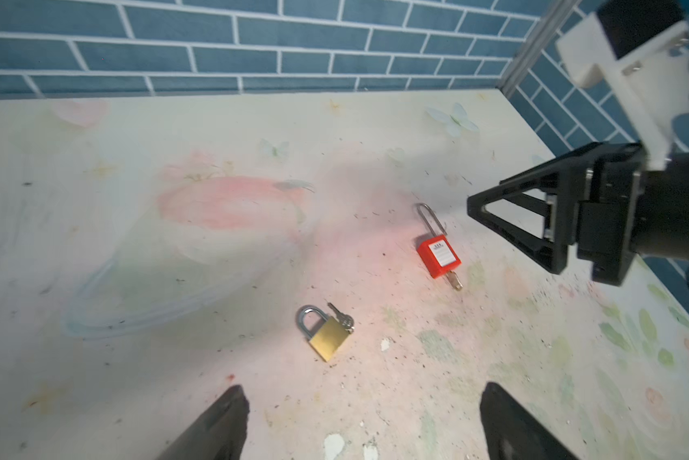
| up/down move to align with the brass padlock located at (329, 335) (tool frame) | down: 123 millimeters |
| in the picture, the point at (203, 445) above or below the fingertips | below |
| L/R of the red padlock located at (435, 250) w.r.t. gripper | right |
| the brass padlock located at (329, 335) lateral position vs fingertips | left: 30 millimeters |
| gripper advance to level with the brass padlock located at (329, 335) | 151 millimeters |
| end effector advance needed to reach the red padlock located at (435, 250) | 250 millimeters |
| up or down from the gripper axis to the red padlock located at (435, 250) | down |
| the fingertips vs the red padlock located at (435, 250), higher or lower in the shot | lower |
